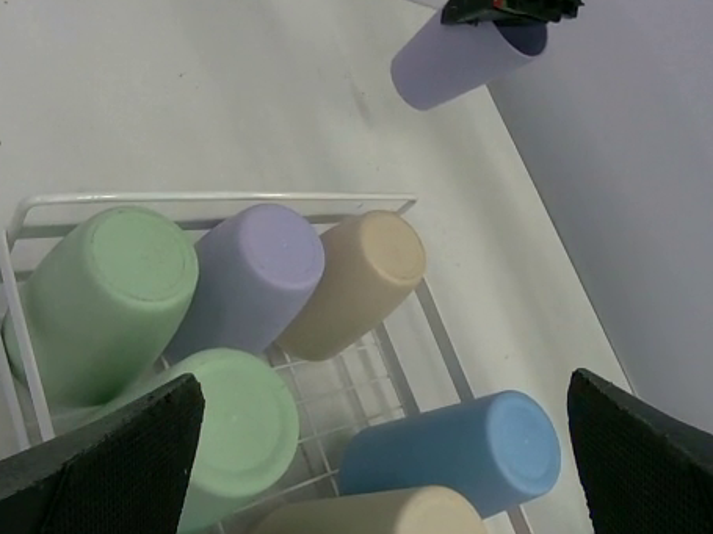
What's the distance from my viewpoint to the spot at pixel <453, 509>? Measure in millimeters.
281 millimeters from the camera.
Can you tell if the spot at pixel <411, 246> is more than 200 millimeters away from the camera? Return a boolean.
True
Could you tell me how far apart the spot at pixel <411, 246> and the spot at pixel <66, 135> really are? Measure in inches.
Just about 10.5 inches.
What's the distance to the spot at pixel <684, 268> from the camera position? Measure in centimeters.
It's roughly 76.7 centimeters from the lens.
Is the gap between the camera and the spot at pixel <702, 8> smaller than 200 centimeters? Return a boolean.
True
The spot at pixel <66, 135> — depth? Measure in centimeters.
45.7 centimeters from the camera.
